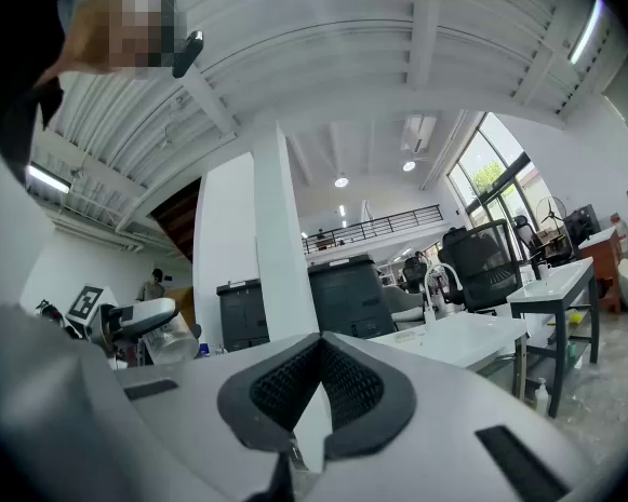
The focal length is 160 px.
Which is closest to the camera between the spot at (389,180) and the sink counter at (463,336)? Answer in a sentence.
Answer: It's the sink counter at (463,336).
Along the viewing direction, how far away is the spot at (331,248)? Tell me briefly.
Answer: 6.26 m.
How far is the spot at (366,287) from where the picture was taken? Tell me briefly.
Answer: Estimated at 1.00 m.
